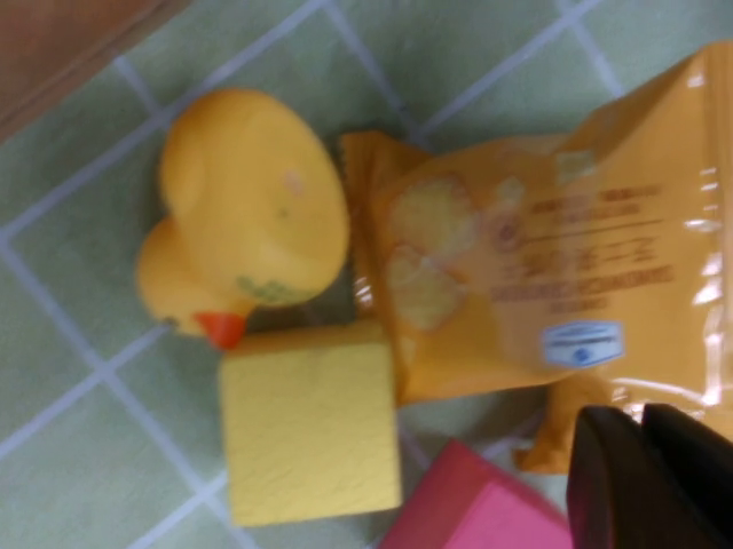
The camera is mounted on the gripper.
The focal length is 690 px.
<question>Does the yellow block at pixel <309, 429> fit in 0.048 m of space side to side? (Y/N)</question>
<answer>Y</answer>
<question>distance from camera to the yellow block at pixel <309, 429>? Use metres.</question>
<answer>0.151</answer>
<question>Could you estimate how far the yellow toy duck at pixel <246, 217> is from the camera? Use metres.</question>
<answer>0.142</answer>
